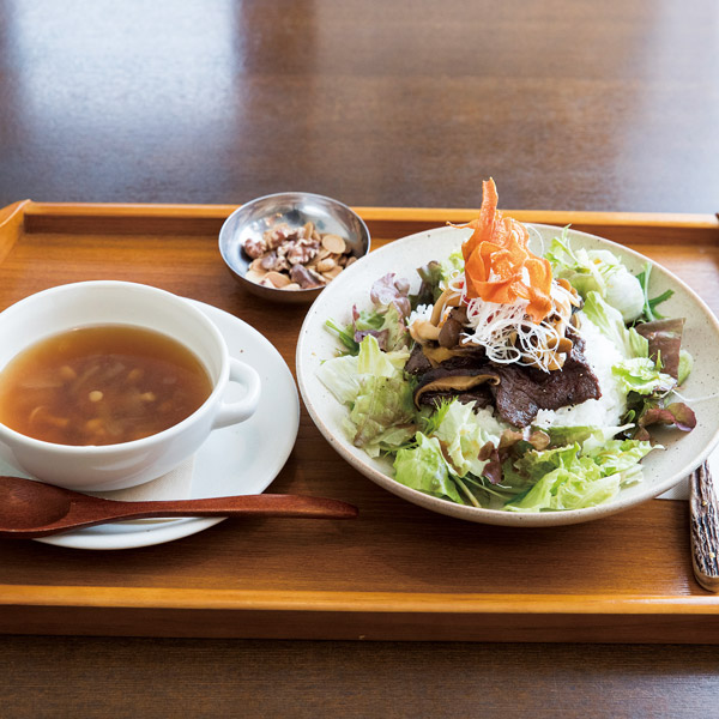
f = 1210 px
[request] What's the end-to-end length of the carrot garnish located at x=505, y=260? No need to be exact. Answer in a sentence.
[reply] The longest visible dimension of the carrot garnish located at x=505, y=260 is 8cm.
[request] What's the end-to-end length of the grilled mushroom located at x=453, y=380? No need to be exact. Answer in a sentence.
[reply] The longest visible dimension of the grilled mushroom located at x=453, y=380 is 4cm.
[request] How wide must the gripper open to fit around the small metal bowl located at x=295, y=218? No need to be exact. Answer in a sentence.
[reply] To grasp the small metal bowl located at x=295, y=218, the gripper must open about 9cm.
